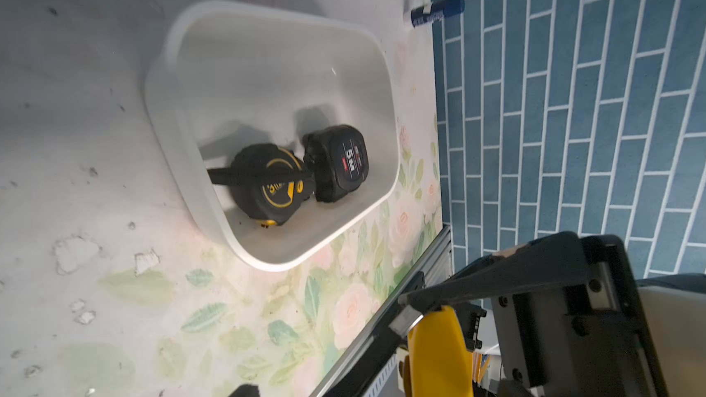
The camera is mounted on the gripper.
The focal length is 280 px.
1. How deep is the white storage box at (259, 75) relative to the fingertips, in the gripper's pointing direction? Use a full sentence.
To be level with the white storage box at (259, 75), the gripper must still advance 21.7 centimetres.
2. Tell me whether the white storage box at (259, 75) is left or right of the end effector. Use a full sentence.
To reach the white storage box at (259, 75), the hand has to go left.
3. The white storage box at (259, 75): how far above or below the gripper axis, as the wrist camera sees it? Use a full sentence.
In tool coordinates, the vertical delta from the gripper's pointing axis to the white storage box at (259, 75) is 9.1 centimetres up.
